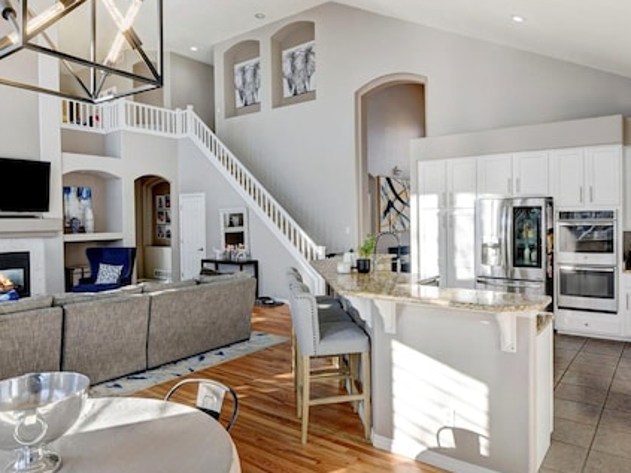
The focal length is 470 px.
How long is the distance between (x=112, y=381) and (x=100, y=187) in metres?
6.27

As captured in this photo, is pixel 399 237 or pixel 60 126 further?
pixel 399 237

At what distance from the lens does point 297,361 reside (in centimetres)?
374

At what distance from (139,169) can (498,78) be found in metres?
6.76

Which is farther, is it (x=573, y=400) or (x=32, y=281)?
(x=32, y=281)

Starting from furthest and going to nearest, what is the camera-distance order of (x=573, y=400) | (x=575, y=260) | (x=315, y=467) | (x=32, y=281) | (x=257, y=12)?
1. (x=257, y=12)
2. (x=32, y=281)
3. (x=575, y=260)
4. (x=573, y=400)
5. (x=315, y=467)

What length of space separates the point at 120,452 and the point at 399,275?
2650mm

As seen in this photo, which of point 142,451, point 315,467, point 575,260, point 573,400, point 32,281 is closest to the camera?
point 142,451

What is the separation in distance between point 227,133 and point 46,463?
980 centimetres

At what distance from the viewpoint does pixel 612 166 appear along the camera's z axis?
5269 mm

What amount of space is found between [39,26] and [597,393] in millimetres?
4470

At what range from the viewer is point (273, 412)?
3.62 meters

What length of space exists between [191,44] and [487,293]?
1019 centimetres

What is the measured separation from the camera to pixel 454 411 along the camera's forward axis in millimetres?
2705

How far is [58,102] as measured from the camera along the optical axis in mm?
8209

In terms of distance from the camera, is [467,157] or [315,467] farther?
[467,157]

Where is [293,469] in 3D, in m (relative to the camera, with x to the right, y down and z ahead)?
(-0.13, 1.39, 2.80)

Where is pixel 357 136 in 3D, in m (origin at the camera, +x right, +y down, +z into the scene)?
(0.78, -1.85, 8.70)

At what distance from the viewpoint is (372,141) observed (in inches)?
411

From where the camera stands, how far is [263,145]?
32.8 ft

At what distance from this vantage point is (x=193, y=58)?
11808mm

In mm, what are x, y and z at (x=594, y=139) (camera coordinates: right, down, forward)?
(3222, -1118, 5368)

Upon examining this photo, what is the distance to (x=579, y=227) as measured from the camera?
5440 mm
